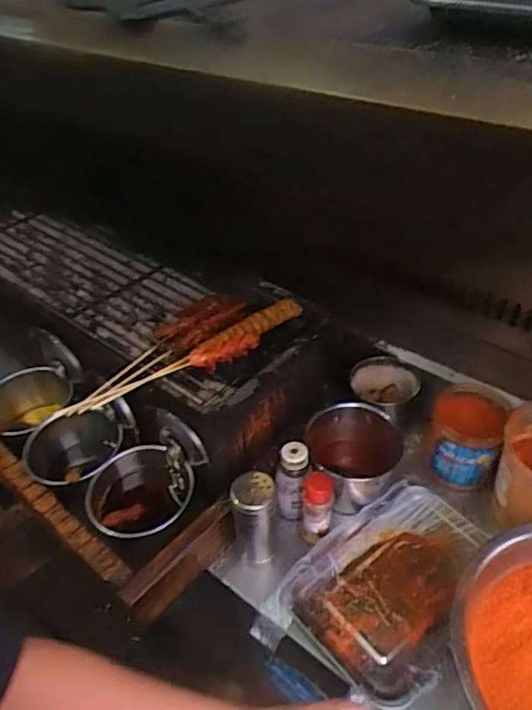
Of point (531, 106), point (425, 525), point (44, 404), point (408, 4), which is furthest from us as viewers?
point (44, 404)

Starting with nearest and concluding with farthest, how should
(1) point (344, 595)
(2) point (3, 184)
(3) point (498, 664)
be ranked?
(3) point (498, 664)
(1) point (344, 595)
(2) point (3, 184)

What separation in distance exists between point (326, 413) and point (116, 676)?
0.588 metres

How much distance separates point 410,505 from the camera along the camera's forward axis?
2.895ft

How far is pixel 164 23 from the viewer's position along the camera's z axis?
20.71 inches

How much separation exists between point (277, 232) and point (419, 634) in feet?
2.077

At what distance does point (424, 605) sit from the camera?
0.773 meters

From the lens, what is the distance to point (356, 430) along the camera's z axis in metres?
0.957

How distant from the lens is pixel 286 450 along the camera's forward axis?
0.829 meters

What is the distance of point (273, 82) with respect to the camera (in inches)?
17.95

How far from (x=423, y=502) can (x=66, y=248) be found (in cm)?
80.4

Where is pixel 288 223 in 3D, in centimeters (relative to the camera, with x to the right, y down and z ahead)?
(3.6, -21.2, 88.5)

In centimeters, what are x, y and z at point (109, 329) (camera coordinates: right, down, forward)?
(-25.1, -4.1, 88.2)

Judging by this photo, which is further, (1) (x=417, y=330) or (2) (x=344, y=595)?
(1) (x=417, y=330)

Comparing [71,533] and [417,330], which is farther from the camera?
[417,330]

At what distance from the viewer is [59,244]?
3.568ft

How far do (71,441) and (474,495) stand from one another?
2.297 ft

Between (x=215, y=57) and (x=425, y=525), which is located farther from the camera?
(x=425, y=525)

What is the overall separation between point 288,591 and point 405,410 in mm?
507

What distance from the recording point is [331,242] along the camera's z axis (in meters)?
0.884

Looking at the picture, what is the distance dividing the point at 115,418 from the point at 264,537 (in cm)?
32.2

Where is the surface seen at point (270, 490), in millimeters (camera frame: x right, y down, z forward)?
(7, 184, 748)

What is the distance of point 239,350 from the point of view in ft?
2.574
